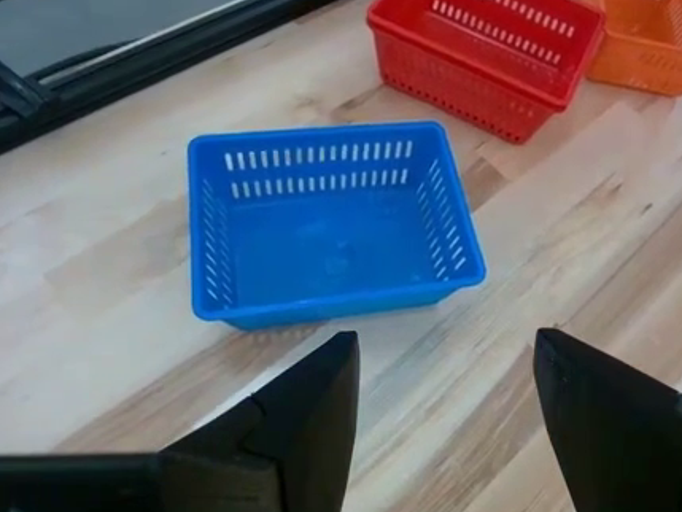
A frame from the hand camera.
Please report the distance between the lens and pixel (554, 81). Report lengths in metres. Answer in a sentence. I'd estimate 0.408 metres.
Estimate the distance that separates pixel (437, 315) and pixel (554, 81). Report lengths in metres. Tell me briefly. Estimated: 0.228 metres.
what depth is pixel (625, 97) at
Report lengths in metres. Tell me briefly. 0.435 metres.
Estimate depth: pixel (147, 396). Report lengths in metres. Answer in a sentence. Pixel (147, 396) sits about 0.301 metres away.
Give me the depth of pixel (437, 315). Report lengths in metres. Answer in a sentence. It's about 0.329 metres away.
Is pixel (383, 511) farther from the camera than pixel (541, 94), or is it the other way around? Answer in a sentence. Pixel (541, 94) is further.
